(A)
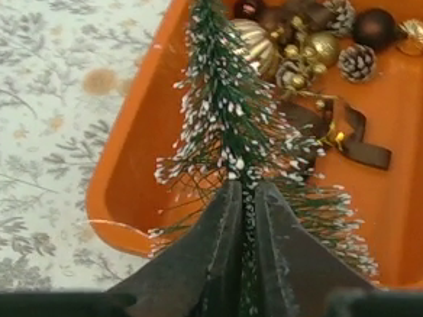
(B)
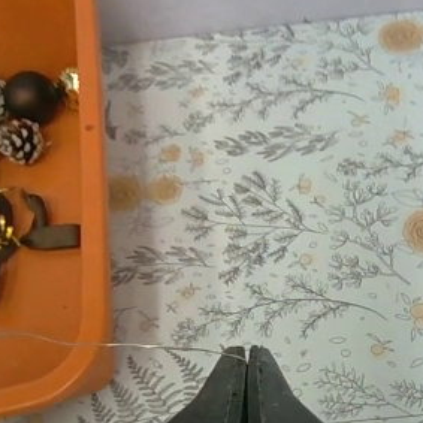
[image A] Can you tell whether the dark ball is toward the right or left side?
right
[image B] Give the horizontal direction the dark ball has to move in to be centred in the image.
right
